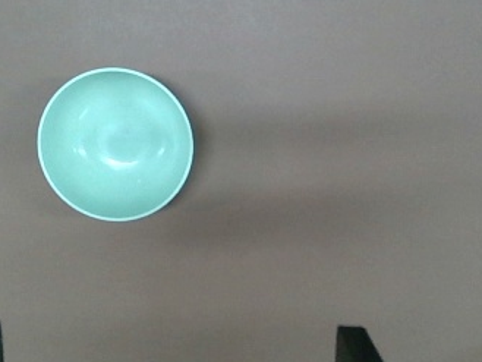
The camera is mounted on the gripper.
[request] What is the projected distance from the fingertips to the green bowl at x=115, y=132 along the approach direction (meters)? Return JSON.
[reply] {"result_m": 0.374}
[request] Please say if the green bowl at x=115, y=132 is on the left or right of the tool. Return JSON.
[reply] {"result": "left"}
